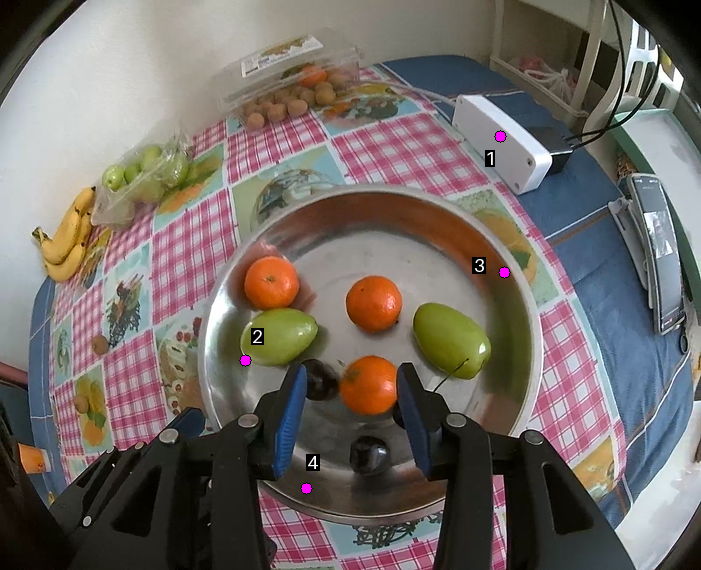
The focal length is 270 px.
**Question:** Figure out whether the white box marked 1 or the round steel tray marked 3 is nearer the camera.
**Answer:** the round steel tray

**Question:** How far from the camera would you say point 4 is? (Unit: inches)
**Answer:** 6 inches

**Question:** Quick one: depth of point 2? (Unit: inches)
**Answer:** 8 inches

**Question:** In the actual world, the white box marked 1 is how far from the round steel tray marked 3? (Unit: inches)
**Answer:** 5 inches

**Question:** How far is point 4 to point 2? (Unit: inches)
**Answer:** 4 inches

